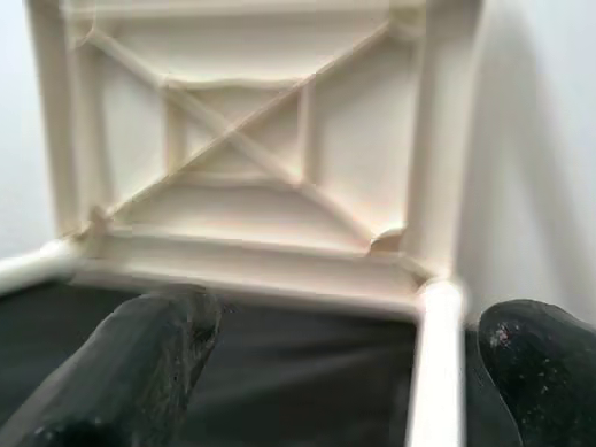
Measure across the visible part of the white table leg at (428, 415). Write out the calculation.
True size: about 2.9 cm
Edges: (409, 415), (464, 415)
Apparent size = 464 - 409 = 55 px
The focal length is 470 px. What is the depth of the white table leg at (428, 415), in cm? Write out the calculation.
Depth = focal length * true size / apparent size = 470 * 2.9 / 55 = 24.8 cm
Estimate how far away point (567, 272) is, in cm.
47.4
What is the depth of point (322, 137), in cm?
45.6
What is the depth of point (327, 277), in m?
0.464
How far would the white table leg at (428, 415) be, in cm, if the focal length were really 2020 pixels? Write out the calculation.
Depth = focal length * true size / apparent size = 2020 * 2.9 / 55 = 106.5 cm
